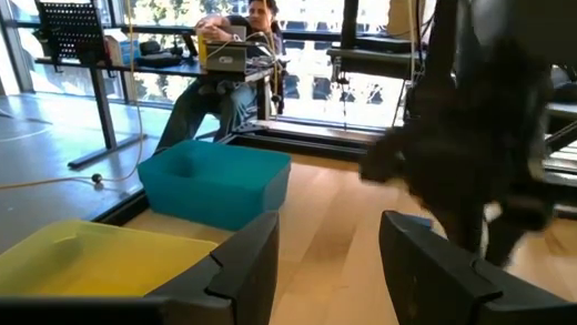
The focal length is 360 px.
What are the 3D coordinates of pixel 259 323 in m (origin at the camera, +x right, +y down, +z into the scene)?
(-0.007, 0.036, 0.080)

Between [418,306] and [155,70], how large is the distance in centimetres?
239.7

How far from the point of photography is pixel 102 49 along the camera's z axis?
2210mm

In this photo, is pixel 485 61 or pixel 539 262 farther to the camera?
pixel 539 262

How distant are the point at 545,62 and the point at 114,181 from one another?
2.80m

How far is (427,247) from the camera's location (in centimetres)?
7.7

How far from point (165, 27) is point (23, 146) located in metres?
1.69

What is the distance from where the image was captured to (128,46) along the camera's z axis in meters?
2.29

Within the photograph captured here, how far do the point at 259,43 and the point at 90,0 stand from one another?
98.7cm

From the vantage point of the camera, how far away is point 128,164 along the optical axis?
9.415 ft

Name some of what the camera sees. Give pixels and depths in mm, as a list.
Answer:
- table [174, 69]: 2263 mm

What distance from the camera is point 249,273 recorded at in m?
0.07

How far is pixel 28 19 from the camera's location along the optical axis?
4222mm

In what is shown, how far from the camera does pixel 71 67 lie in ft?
7.71

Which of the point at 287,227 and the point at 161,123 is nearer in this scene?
the point at 287,227

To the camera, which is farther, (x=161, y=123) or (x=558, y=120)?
(x=161, y=123)

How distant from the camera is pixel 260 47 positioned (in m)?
2.11

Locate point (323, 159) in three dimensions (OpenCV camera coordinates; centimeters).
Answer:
(6.9, -0.6, 70.0)
